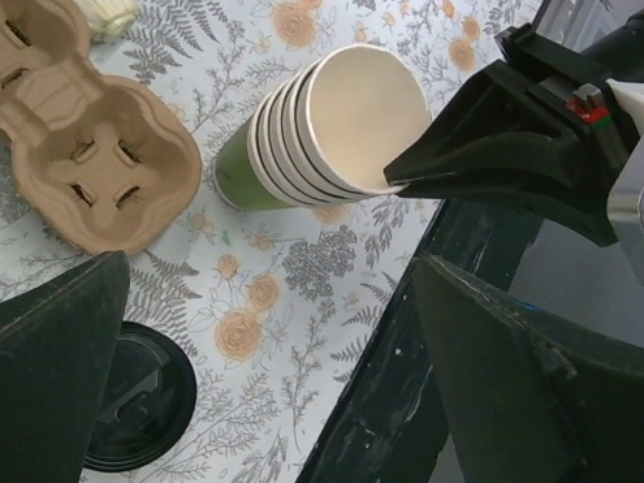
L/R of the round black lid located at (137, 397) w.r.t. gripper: left
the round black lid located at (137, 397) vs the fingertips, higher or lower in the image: lower
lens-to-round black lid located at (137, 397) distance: 13 inches
